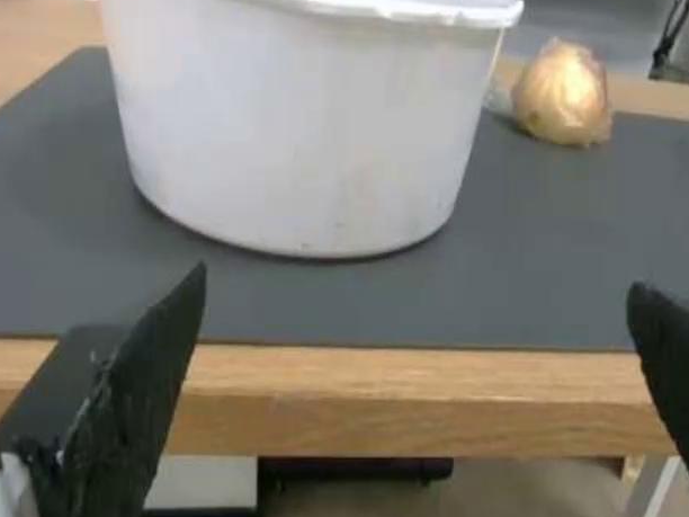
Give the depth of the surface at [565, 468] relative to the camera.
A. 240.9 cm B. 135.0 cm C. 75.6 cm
B.
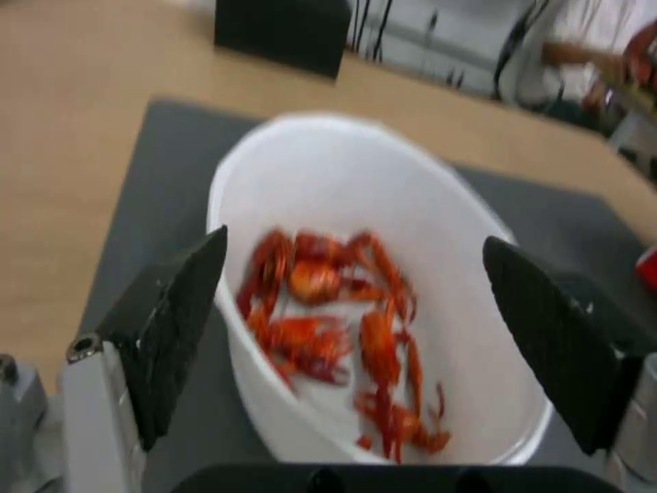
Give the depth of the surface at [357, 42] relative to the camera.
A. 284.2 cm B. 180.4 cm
A.
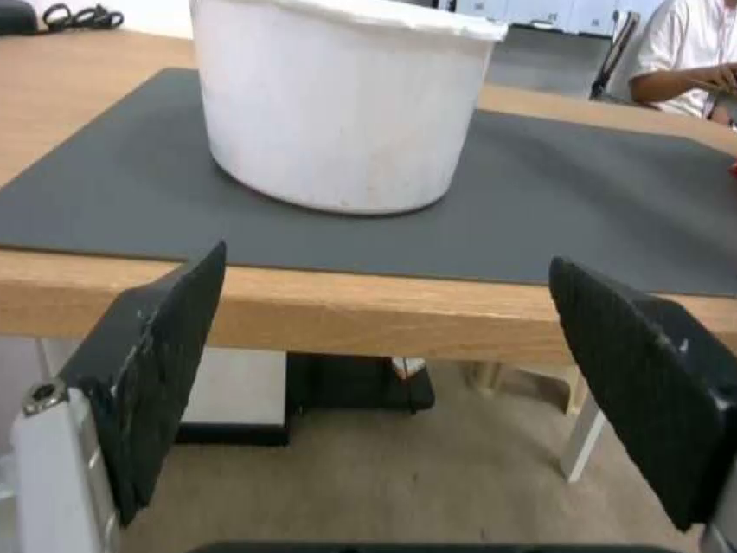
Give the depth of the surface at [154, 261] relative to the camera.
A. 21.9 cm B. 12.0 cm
A.
